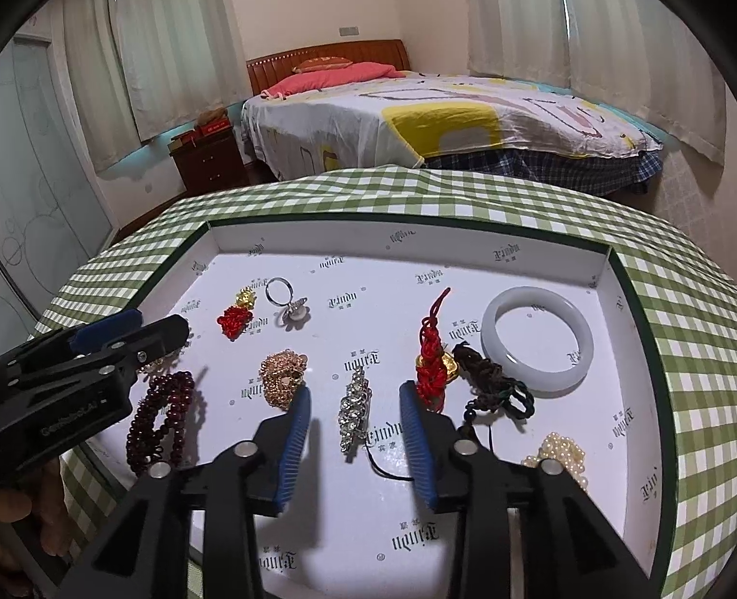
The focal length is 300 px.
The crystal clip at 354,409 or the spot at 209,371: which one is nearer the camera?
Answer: The crystal clip at 354,409 is closest.
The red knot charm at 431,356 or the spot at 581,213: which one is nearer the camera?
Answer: The red knot charm at 431,356 is closest.
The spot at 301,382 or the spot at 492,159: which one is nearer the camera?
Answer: The spot at 301,382 is closest.
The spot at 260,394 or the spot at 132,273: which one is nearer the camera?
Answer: The spot at 260,394 is closest.
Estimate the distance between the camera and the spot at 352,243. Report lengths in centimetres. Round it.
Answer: Depth: 21 cm.
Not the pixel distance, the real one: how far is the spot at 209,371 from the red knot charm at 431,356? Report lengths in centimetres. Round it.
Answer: It's about 13 cm.
